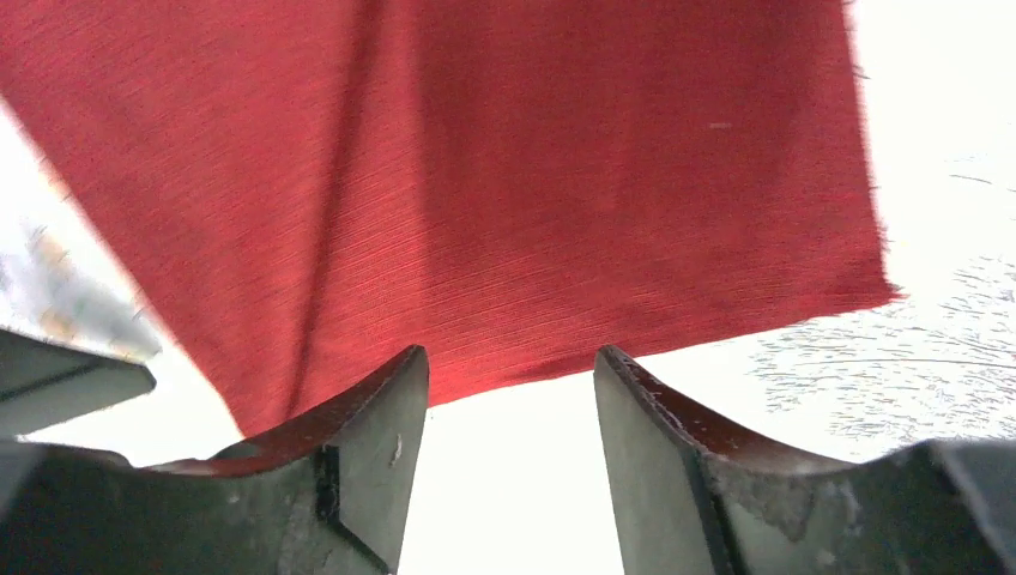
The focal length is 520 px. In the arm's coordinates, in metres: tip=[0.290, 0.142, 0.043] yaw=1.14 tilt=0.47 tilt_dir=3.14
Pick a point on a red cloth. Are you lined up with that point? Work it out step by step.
Red cloth: at (513, 182)
Spot straight below the gripper: (531, 305)
Error right in the picture ~ -0.005 m
Error up in the picture ~ 0.043 m
Picture right, in the arm's axes = (cos(yaw), sin(yaw)) = (cos(1.14), sin(1.14)) = (0.418, 0.909)
Picture up, in the arm's axes = (-sin(yaw), cos(yaw)) = (-0.909, 0.418)
Move = error right * picture right + error up * picture up = -0.005 * (0.418, 0.909) + 0.043 * (-0.909, 0.418) = (-0.041, 0.013) m
New position = tip + move = (0.290, 0.142) + (-0.041, 0.013) = (0.249, 0.155) m
Distance to move = sqrt((-0.041)**2 + 0.013**2) = 0.043 m
Lined up (within 0.02 m)? 0.043 >= 0.02, so no
